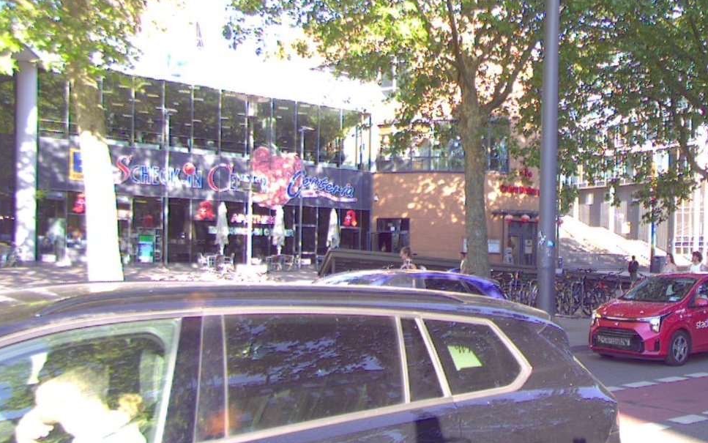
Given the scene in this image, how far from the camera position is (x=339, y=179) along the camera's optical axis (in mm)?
46254

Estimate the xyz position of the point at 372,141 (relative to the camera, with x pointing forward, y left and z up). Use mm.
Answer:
(47439, -1325, 4911)

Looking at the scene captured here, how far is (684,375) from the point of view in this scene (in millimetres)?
9516

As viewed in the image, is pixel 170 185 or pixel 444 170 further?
pixel 444 170

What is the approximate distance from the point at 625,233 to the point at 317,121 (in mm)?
43571

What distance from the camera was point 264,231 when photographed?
144ft

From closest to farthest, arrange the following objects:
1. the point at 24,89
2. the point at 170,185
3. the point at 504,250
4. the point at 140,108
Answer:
the point at 24,89 → the point at 170,185 → the point at 504,250 → the point at 140,108

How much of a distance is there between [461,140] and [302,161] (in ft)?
89.8

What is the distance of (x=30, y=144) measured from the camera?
37539 mm

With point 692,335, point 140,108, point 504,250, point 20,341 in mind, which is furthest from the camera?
point 140,108

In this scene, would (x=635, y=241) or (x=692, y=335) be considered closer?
(x=692, y=335)

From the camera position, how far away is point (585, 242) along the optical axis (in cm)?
6605

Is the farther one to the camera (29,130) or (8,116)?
(8,116)

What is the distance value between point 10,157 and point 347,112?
23.0m

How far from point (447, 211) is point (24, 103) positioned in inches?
892

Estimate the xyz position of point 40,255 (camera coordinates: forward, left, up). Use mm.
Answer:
(38509, 14949, -1708)

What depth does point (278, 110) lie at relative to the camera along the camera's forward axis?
4994 centimetres

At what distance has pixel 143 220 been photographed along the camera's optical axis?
4089cm

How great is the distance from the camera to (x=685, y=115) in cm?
2592

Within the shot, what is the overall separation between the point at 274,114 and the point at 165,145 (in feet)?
37.2

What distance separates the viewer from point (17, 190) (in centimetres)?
3728

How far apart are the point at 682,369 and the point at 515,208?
33903 mm

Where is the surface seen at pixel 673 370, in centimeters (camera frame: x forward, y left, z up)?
(985, -461, -207)
